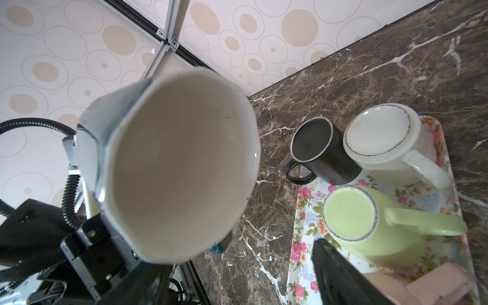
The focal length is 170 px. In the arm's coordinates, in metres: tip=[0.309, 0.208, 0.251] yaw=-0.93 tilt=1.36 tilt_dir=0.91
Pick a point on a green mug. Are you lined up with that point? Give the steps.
Green mug: at (377, 229)
Going straight down, the gripper lands at: (244, 248)
Gap right in the image ≈ 0.032 m
Gap up in the image ≈ 0.034 m
Image right, in the arm's axes = (cos(yaw), sin(yaw)) = (cos(-0.93), sin(-0.93)) = (0.598, -0.802)
Image up, in the arm's axes = (-sin(yaw), cos(yaw)) = (0.802, 0.598)
Move = gap right × image right + gap up × image up = 0.032 × (0.598, -0.802) + 0.034 × (0.802, 0.598) = (0.046, -0.005) m
Goal = tip + move = (0.309, 0.208) + (0.046, -0.005) = (0.355, 0.203) m
Distance to move = √(0.046² + (-0.005)²) = 0.046 m
Lined up (within 0.02 m)? 0.046 ≥ 0.02, so no
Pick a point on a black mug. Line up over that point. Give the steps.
Black mug: at (317, 150)
Going straight down, the gripper lands at: (244, 248)
Gap right in the image ≈ 0.007 m
Gap up in the image ≈ 0.151 m
Image right, in the arm's axes = (cos(yaw), sin(yaw)) = (cos(-0.93), sin(-0.93)) = (0.598, -0.802)
Image up, in the arm's axes = (-sin(yaw), cos(yaw)) = (0.802, 0.598)
Move = gap right × image right + gap up × image up = 0.007 × (0.598, -0.802) + 0.151 × (0.802, 0.598) = (0.125, 0.085) m
Goal = tip + move = (0.309, 0.208) + (0.125, 0.085) = (0.434, 0.293) m
Distance to move = √(0.125² + 0.085²) = 0.151 m
Lined up before the move (within 0.02 m)? 0.151 ≥ 0.02, so no
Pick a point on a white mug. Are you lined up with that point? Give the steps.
White mug: at (389, 143)
Going straight down, the gripper lands at: (244, 248)
Gap right in the image ≈ 0.079 m
Gap up in the image ≈ 0.117 m
Image right, in the arm's axes = (cos(yaw), sin(yaw)) = (cos(-0.93), sin(-0.93)) = (0.598, -0.802)
Image up, in the arm's axes = (-sin(yaw), cos(yaw)) = (0.802, 0.598)
Move = gap right × image right + gap up × image up = 0.079 × (0.598, -0.802) + 0.117 × (0.802, 0.598) = (0.141, 0.007) m
Goal = tip + move = (0.309, 0.208) + (0.141, 0.007) = (0.450, 0.215) m
Distance to move = √(0.141² + 0.007²) = 0.141 m
Lined up (within 0.02 m)? 0.141 ≥ 0.02, so no
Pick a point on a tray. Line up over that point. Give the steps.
Tray: at (419, 197)
Going straight down, the gripper lands at: (244, 248)
Gap right in the image ≈ 0.070 m
Gap up in the image ≈ 0.085 m
Image right, in the arm's axes = (cos(yaw), sin(yaw)) = (cos(-0.93), sin(-0.93)) = (0.598, -0.802)
Image up, in the arm's axes = (-sin(yaw), cos(yaw)) = (0.802, 0.598)
Move = gap right × image right + gap up × image up = 0.070 × (0.598, -0.802) + 0.085 × (0.802, 0.598) = (0.110, -0.005) m
Goal = tip + move = (0.309, 0.208) + (0.110, -0.005) = (0.419, 0.203) m
Distance to move = √(0.110² + (-0.005)²) = 0.110 m
Lined up before the move (within 0.02 m)? 0.110 ≥ 0.02, so no
